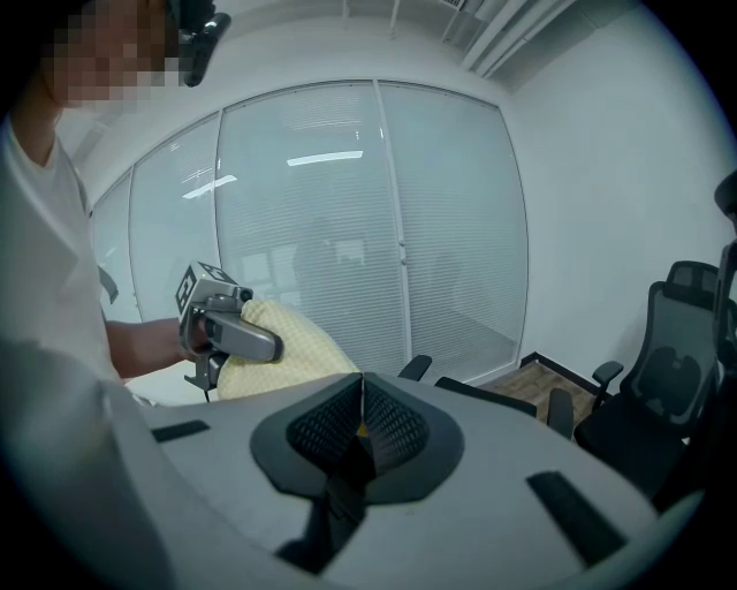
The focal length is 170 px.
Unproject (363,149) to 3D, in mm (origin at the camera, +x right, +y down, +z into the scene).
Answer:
(-33, -840, 848)

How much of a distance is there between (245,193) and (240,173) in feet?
0.496

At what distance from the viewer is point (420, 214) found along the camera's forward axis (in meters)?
0.947

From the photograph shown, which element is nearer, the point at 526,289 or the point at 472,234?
the point at 472,234

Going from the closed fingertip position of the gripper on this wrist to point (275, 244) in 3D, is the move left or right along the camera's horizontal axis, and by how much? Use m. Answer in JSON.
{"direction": "left", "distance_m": 0.522}

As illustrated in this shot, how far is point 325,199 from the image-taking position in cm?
88.4

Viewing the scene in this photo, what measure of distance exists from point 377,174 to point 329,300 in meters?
0.776

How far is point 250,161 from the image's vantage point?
0.787 m

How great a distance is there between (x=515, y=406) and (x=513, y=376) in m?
0.930

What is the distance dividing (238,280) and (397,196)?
106.1 centimetres

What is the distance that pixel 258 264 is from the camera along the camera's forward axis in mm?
906

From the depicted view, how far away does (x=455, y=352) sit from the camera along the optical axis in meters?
1.138

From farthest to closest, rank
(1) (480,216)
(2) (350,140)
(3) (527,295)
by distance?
1. (3) (527,295)
2. (1) (480,216)
3. (2) (350,140)

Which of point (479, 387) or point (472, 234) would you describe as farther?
point (479, 387)

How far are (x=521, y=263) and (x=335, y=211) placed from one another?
1379 millimetres

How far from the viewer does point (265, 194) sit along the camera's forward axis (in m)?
0.840

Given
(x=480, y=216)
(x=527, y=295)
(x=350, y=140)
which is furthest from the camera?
(x=527, y=295)

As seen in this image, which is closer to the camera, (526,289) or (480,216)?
(480,216)

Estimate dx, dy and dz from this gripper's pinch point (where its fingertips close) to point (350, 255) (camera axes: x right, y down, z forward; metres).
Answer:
(-0.095, -0.262, 0.846)

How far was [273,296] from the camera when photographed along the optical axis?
3.105 ft

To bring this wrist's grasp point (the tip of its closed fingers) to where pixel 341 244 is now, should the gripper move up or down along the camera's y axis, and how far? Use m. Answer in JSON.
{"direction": "up", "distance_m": 0.318}

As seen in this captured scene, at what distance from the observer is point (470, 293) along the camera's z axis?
1.066 m

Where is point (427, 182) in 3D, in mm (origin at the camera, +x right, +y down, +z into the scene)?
(354, -662, 915)

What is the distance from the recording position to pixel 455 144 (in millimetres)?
878

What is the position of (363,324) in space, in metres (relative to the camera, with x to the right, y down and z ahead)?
(-0.034, 0.190, 1.028)

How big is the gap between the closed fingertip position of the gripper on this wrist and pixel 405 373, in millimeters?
653

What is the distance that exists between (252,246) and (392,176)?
900 mm
